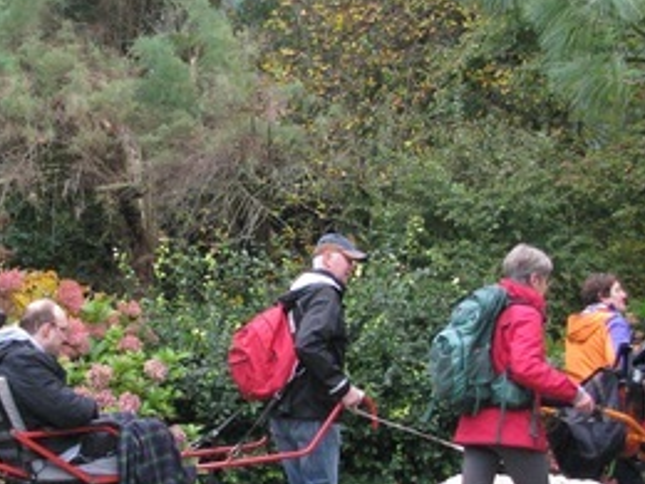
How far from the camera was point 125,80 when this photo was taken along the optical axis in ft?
53.3

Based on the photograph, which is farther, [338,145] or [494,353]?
[338,145]

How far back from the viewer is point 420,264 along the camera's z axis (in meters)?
14.5

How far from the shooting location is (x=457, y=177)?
602 inches

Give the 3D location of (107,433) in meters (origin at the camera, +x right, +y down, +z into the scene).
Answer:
(-1.17, 1.04, 8.69)

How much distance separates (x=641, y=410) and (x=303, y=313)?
7.02 ft

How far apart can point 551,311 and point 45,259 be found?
18.1 ft

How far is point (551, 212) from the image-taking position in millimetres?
14838

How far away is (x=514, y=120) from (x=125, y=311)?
6891 mm

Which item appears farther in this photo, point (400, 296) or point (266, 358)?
point (400, 296)

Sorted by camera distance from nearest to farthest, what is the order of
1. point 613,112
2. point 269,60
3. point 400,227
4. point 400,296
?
point 613,112, point 400,296, point 400,227, point 269,60

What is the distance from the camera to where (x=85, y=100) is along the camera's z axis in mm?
15832

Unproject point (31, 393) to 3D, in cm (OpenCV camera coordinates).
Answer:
(-154, 80, 843)

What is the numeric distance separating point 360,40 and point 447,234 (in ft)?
18.2

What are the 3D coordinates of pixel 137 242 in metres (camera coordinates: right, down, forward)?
(-1.92, 0.00, 16.60)

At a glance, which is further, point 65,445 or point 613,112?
point 613,112

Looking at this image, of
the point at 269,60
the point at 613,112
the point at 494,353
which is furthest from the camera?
the point at 269,60

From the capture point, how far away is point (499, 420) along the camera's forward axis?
27.5 ft

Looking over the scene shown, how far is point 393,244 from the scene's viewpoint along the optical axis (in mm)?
14422

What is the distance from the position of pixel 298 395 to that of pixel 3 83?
8.32 metres

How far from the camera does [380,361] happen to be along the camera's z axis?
1174 centimetres

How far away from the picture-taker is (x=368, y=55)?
64.9 ft

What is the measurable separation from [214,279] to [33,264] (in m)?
4.43
